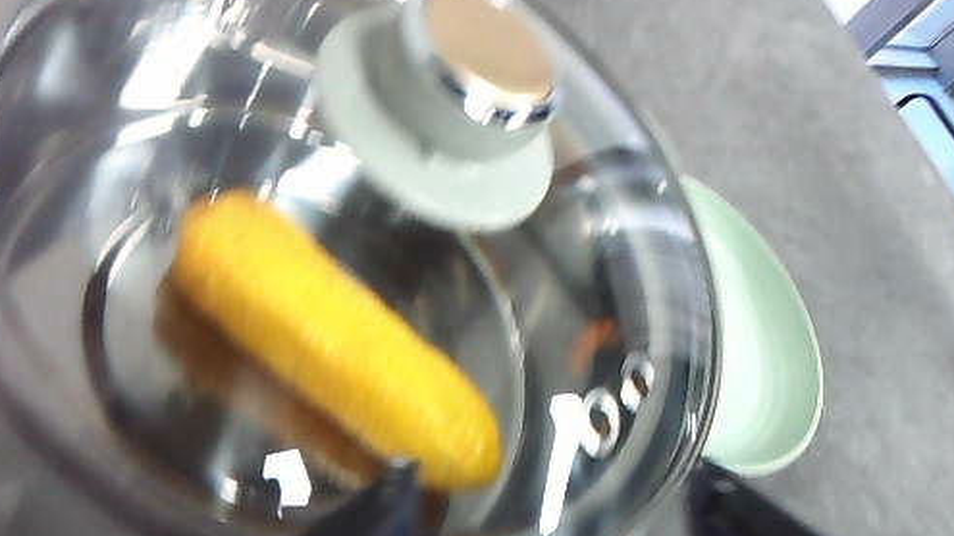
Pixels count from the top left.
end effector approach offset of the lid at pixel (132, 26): 17.3 cm.
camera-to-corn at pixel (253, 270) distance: 28.7 cm.
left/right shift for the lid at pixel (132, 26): Left: 13.2 cm.
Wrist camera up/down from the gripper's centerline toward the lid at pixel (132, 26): Up.
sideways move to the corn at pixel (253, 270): Left: 9.9 cm.
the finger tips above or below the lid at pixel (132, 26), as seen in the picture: Below.
